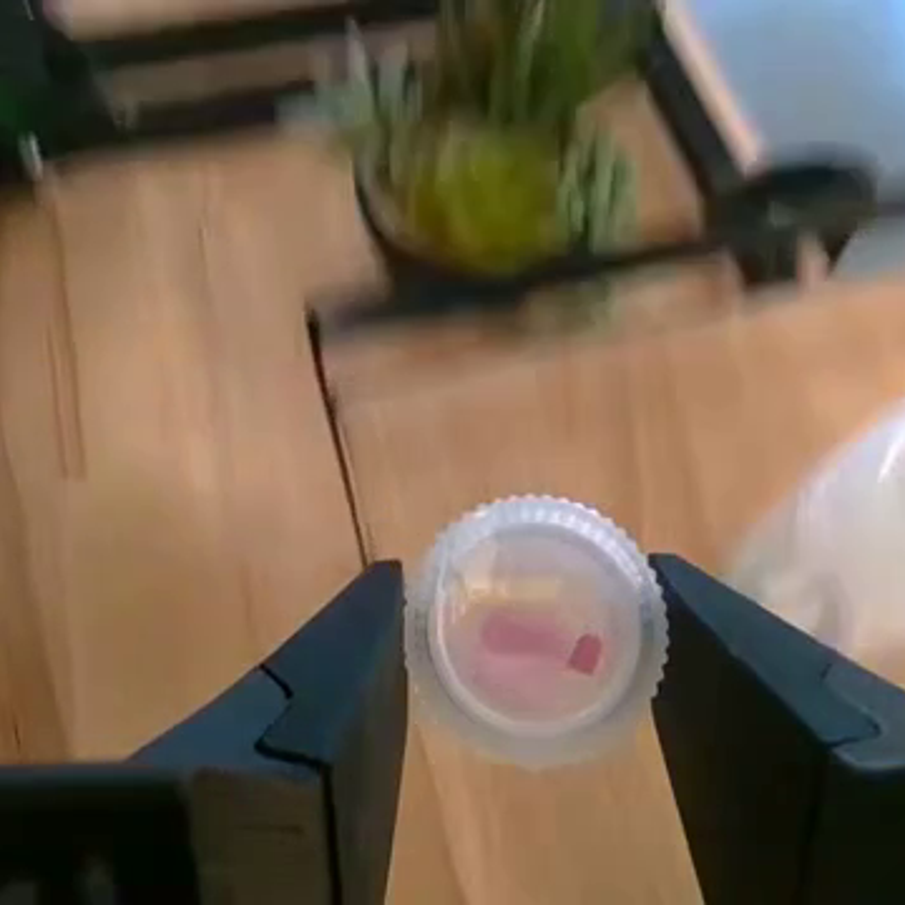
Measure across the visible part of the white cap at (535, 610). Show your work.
Physical size ~ 3.0 cm
Edge pixels: (535, 499), (535, 765)
Size in the image = 765 - 499 = 266 px
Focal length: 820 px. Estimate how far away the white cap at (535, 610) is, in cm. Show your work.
Depth = focal length * physical size / size in the image = 820 * 3.0 / 266 = 9.2 cm
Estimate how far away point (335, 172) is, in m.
0.40
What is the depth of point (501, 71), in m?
0.30
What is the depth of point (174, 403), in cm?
34.7
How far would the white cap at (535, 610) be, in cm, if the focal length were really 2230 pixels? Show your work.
Depth = focal length * physical size / size in the image = 2230 * 3.0 / 266 = 25.2 cm
